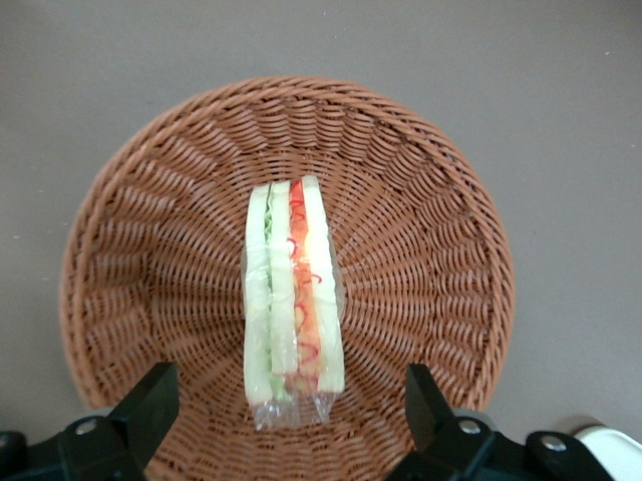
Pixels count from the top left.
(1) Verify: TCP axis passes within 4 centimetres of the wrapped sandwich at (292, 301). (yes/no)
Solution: yes
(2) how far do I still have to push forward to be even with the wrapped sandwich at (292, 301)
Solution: around 40 millimetres
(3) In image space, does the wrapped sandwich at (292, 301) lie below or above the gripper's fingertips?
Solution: above
